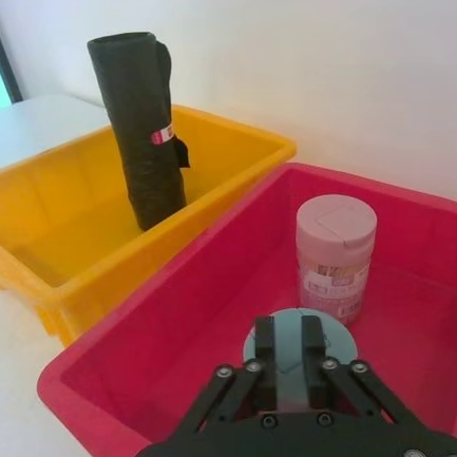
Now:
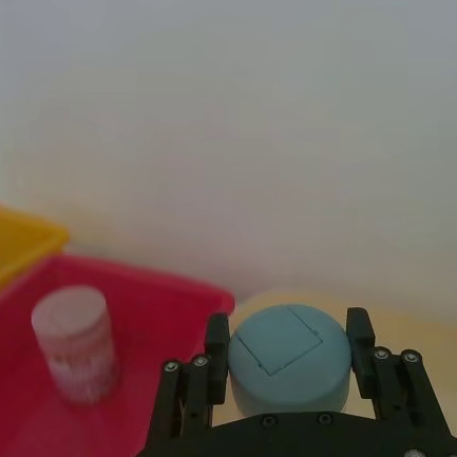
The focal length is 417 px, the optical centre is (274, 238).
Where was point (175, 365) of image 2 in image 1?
on the gripper
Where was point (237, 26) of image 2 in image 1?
out of view
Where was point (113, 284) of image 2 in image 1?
hidden
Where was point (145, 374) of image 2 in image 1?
[388, 304]
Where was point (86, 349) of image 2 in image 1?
[354, 263]
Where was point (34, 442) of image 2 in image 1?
hidden
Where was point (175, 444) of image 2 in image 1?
on the gripper
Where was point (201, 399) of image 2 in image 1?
on the gripper
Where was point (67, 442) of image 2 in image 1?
hidden
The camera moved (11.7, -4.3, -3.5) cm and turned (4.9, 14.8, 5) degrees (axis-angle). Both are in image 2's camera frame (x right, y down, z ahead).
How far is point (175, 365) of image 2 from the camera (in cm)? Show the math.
Same point in image 1: it moves with the camera, so can't triangulate
Depth by eye ≈ 14.8 cm
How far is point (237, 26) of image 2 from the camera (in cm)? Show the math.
Same point in image 1: out of view, so can't triangulate
Depth by eye ≈ 29.9 cm
